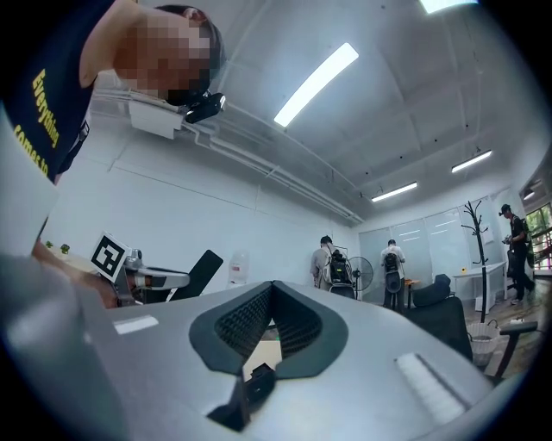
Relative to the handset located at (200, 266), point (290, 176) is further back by 2.08 metres.
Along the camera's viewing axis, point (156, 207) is 1.50 metres out.
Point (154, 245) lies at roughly 1.39 metres from the camera.
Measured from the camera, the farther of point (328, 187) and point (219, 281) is point (328, 187).
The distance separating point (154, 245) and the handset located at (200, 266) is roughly 1.90 metres.
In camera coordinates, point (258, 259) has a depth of 2.18 metres.
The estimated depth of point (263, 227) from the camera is 2.41 metres.
